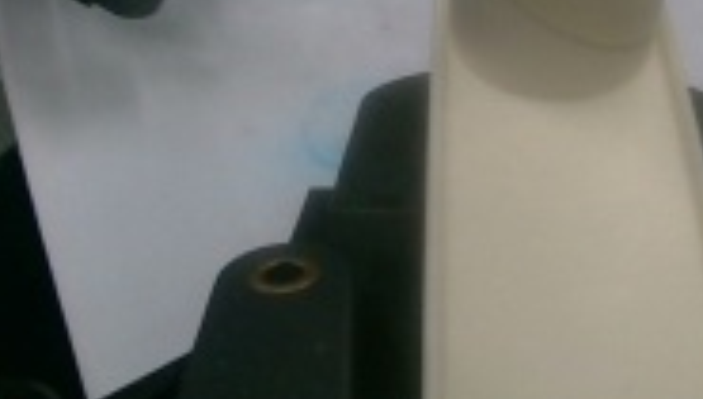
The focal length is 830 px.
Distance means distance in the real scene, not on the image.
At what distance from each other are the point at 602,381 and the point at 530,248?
0.047ft

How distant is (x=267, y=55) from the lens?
305 mm

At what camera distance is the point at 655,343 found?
7.1 centimetres

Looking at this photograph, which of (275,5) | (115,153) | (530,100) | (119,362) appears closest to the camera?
(530,100)

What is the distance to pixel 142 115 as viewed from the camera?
28.7cm

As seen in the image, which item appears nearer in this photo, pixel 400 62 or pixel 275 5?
pixel 400 62

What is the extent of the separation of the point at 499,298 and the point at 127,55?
25.6 cm

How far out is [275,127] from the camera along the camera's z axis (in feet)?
0.922

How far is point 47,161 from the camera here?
0.903 ft

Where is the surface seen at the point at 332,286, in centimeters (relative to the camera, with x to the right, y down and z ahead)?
(-0.1, 0.7, 7.3)

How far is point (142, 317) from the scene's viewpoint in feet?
0.779

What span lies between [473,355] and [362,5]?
0.265 meters

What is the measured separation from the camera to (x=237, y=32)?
31.3cm

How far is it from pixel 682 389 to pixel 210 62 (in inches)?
10.09

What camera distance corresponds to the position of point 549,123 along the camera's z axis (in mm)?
87

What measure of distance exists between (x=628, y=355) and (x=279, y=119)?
22.2 centimetres

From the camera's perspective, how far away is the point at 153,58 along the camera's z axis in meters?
0.305

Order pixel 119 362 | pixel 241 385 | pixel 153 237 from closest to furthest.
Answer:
pixel 241 385 < pixel 119 362 < pixel 153 237

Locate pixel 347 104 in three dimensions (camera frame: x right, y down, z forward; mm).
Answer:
(-1, -33, 287)

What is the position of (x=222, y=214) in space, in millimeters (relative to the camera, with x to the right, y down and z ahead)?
(-38, 4, 259)

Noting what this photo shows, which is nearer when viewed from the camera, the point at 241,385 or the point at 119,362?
the point at 241,385

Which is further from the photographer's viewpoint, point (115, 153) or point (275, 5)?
point (275, 5)

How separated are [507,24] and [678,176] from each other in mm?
25
